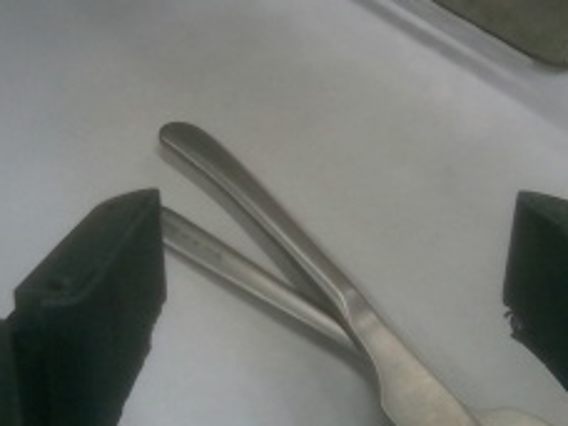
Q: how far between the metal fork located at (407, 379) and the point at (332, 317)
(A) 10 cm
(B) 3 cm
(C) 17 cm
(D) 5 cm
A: B
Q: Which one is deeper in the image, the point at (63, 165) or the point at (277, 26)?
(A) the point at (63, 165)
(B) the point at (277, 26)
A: B
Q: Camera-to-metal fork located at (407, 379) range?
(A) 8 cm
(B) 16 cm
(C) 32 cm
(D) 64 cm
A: B
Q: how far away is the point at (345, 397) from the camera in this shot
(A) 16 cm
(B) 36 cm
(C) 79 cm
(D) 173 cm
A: A
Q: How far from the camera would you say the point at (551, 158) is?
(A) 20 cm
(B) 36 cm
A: A
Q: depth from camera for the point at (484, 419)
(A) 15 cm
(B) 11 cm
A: A
